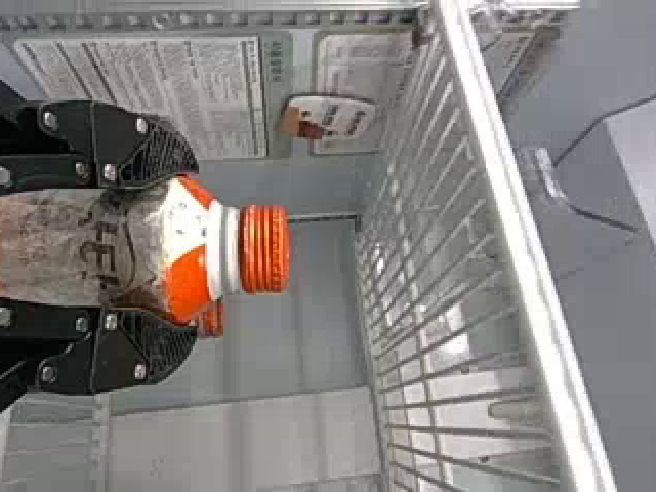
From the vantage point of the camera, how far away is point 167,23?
253mm

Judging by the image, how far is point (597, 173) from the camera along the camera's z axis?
397 millimetres

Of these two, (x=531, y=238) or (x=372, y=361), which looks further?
(x=372, y=361)

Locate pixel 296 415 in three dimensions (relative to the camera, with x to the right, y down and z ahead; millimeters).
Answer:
(-32, 173, 456)

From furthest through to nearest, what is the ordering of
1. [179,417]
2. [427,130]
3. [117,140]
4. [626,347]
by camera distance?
[179,417] → [626,347] → [427,130] → [117,140]

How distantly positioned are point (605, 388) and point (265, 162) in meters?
0.372

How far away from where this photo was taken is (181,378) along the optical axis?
476 mm

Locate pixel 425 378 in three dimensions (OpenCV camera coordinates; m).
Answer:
(0.067, 0.091, 0.304)

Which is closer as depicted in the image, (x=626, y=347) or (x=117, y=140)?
(x=117, y=140)

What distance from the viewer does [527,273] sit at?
166 millimetres

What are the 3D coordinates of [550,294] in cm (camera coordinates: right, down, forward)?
(8.3, 1.8, 16.4)

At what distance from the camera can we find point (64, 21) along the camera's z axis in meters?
0.245

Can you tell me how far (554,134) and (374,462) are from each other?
36.2 cm

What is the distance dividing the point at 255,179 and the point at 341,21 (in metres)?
0.191

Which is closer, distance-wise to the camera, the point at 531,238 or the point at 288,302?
the point at 531,238

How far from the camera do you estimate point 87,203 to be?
0.157m

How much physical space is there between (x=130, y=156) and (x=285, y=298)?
1.248 feet

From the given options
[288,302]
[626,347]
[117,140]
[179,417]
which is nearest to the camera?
[117,140]

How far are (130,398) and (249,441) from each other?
13.3cm

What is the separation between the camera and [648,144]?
1.185 ft

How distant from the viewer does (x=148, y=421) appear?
0.446 m

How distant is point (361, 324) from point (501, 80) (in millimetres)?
294

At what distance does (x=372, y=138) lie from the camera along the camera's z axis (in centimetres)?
37.9
